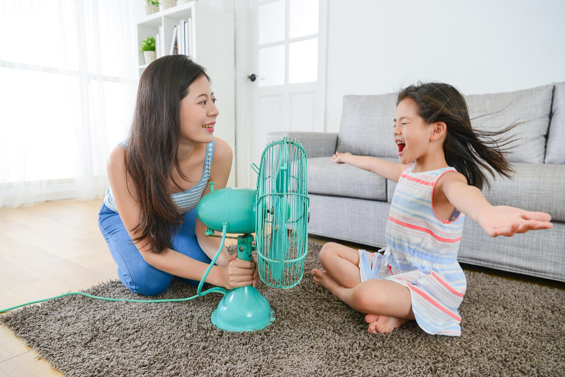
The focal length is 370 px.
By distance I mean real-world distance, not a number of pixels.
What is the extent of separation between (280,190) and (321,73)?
2.70 metres

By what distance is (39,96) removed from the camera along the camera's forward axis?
3.14m

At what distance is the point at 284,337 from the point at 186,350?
27cm

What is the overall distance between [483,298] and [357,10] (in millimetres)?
2599

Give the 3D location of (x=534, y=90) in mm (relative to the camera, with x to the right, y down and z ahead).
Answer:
(1438, -557, 2098)

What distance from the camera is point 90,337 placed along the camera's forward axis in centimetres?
106

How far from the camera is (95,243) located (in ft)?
6.83

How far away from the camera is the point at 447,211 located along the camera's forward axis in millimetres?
1155

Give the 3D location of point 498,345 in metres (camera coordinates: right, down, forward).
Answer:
(0.62, 0.45, 1.05)

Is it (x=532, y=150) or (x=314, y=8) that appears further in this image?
(x=314, y=8)

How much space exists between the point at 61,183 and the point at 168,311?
2.81 m

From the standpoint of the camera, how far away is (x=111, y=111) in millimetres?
3691

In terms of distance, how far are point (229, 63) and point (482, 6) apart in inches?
85.0

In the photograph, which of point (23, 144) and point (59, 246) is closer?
point (59, 246)

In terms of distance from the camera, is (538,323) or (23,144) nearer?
(538,323)

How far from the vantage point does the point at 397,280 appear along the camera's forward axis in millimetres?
1146

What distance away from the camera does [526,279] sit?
5.39 feet

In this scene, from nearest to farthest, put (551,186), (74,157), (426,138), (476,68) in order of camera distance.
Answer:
(426,138) → (551,186) → (476,68) → (74,157)

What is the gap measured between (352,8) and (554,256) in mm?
2493

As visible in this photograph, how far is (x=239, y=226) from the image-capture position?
1.05m

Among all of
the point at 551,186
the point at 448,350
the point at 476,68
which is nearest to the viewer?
the point at 448,350

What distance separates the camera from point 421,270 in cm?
118

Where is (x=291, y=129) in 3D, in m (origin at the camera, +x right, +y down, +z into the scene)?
(0.09, -0.59, 3.66)
